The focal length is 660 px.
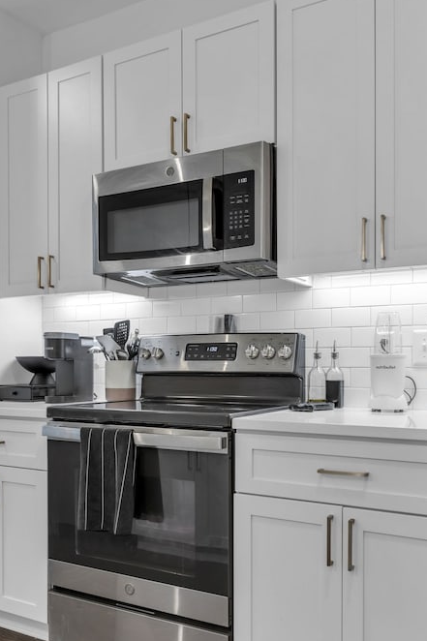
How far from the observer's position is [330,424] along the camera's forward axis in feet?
6.46

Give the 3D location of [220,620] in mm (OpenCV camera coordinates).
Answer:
(22, 986, 2118)

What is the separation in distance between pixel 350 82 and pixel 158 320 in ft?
4.45

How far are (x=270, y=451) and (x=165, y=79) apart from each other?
1610 millimetres

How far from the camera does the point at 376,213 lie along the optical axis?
7.60 feet

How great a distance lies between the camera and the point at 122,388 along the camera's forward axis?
3.03 meters

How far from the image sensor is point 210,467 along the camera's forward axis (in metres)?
2.19

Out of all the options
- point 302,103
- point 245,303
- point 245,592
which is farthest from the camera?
point 245,303

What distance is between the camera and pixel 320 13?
2448 millimetres

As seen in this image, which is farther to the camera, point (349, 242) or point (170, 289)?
point (170, 289)

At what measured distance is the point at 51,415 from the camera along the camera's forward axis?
257 centimetres

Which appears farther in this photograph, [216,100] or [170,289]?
[170,289]

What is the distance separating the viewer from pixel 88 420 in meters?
2.48

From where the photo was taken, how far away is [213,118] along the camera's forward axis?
267 cm

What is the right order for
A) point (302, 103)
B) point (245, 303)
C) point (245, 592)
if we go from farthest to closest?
point (245, 303)
point (302, 103)
point (245, 592)

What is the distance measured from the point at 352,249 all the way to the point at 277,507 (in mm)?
935

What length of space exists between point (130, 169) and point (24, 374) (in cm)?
130

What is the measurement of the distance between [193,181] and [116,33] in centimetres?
125

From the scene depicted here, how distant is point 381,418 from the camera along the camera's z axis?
7.10 feet

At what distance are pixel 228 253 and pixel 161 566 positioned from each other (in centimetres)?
117

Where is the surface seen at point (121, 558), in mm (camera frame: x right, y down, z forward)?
(-334, 862, 2351)

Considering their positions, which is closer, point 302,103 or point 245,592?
point 245,592

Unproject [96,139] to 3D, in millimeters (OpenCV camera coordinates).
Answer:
(-517, -791, 2996)
